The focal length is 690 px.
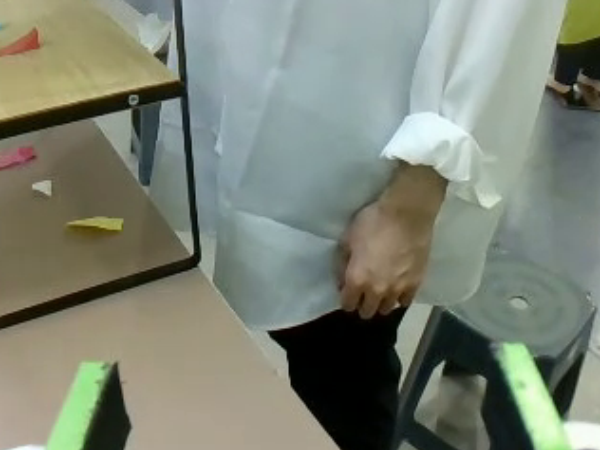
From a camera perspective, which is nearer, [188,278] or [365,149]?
[188,278]

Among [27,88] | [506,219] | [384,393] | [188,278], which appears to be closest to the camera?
[27,88]

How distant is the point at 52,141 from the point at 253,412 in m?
0.438

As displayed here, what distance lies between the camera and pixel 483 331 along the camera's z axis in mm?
1146

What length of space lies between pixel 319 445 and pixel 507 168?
1.022 ft

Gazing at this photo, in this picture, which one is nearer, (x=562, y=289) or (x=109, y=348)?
(x=109, y=348)

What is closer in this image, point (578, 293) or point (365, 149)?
point (365, 149)

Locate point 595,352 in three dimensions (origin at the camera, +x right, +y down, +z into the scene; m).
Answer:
(0.749, 0.331, 1.612)

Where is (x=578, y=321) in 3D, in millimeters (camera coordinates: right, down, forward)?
(500, 179, 1157)

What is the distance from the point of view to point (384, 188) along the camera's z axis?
0.657m

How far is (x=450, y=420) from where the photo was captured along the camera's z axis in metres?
1.389

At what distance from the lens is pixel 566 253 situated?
6.422ft

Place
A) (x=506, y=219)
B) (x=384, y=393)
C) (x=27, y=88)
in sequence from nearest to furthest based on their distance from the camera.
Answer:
1. (x=27, y=88)
2. (x=384, y=393)
3. (x=506, y=219)

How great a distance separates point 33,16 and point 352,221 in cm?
36.6

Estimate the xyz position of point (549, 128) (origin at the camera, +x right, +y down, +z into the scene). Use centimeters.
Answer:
(102.3, -38.4, 265.3)

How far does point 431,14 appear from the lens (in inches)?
22.00

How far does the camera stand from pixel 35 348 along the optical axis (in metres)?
0.463

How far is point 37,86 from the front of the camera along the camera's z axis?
0.448 m

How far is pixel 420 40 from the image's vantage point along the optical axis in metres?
0.576

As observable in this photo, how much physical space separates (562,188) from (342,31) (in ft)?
6.253

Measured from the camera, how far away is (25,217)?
0.601 m

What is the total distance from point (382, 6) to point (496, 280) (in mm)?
811

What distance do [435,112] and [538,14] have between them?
0.403 feet
